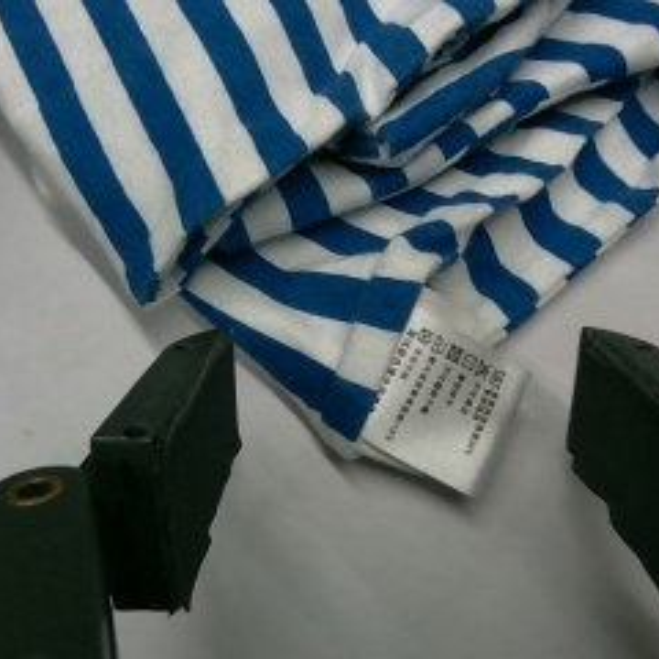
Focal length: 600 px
Tell me the width of the small white printed care label in the real world. [mm]
25 mm
How far into the scene is the striped cloth, counting from the camera (mm)?
About 133 mm from the camera.
Depth of the small white printed care label from the viewer (mm)?
Roughly 116 mm from the viewpoint.
